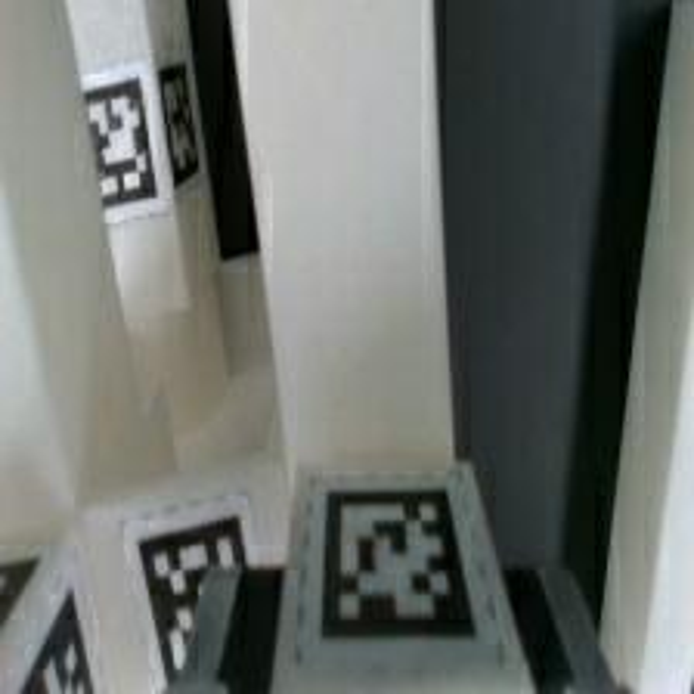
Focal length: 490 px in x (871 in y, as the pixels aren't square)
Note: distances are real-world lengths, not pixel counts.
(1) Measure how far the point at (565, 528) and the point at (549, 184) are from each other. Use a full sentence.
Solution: The distance of the point at (565, 528) from the point at (549, 184) is about 82 mm.
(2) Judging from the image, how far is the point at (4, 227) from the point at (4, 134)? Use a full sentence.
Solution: The Euclidean distance from the point at (4, 227) to the point at (4, 134) measures 9 mm.
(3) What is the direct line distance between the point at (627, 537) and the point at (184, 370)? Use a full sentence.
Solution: Measured in 3D, the distance from the point at (627, 537) to the point at (184, 370) is 162 mm.
